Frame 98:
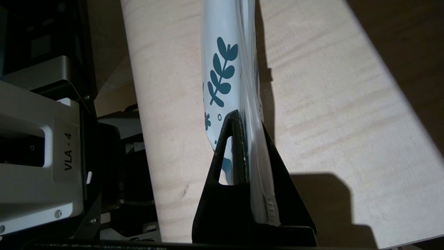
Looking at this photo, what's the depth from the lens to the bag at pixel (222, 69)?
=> ~13.9 centimetres.
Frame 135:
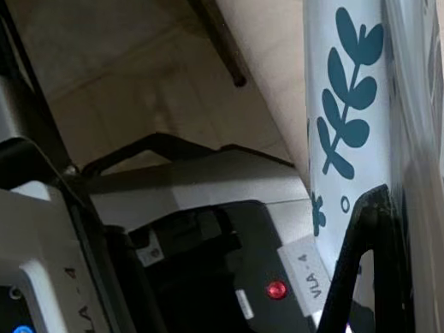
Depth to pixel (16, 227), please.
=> ~37.4 centimetres.
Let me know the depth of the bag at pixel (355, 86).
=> ~12.7 centimetres.
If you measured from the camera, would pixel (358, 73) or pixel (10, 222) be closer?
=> Pixel (358, 73).
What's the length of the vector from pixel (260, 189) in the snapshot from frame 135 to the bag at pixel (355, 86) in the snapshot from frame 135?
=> ~69.7 centimetres.
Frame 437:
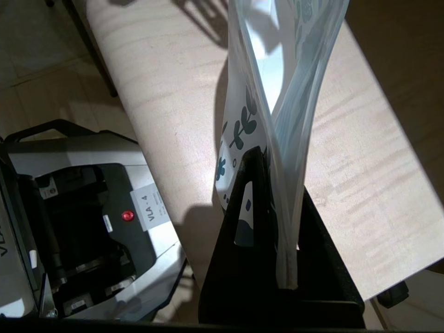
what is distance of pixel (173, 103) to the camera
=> ~24.9 centimetres.
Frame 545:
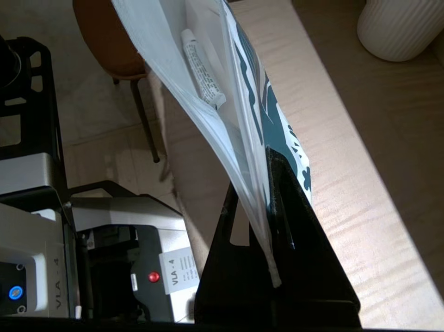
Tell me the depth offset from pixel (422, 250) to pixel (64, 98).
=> ~106.1 centimetres.
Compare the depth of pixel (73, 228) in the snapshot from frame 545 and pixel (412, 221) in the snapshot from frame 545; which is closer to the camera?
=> Pixel (412, 221) in the snapshot from frame 545.
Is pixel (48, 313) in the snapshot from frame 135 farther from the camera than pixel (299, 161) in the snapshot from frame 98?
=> Yes.
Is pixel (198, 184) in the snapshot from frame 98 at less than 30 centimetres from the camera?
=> Yes.
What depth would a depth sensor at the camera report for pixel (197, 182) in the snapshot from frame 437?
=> ~24.0 centimetres.
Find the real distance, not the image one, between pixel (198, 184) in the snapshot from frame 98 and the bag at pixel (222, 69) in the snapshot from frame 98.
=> ~9.1 centimetres.
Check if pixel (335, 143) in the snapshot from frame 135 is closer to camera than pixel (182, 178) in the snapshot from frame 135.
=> Yes.
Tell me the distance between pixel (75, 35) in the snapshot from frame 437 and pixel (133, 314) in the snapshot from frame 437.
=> ~99.3 centimetres.
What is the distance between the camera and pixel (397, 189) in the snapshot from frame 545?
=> ~31.0 centimetres.
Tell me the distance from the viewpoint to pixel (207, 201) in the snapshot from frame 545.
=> ~31.1 centimetres.
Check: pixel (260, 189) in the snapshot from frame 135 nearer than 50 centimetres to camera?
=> No.
